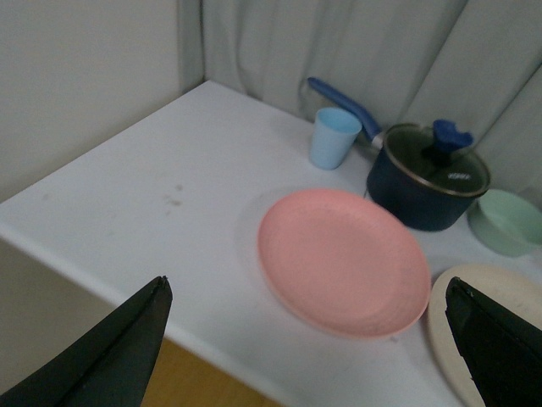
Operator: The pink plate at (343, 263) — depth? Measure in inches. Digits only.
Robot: 17.8
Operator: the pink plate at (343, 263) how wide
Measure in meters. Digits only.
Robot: 0.227
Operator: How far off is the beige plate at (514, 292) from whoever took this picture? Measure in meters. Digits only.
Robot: 0.450
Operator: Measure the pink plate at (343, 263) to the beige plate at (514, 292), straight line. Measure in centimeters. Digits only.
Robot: 23.4
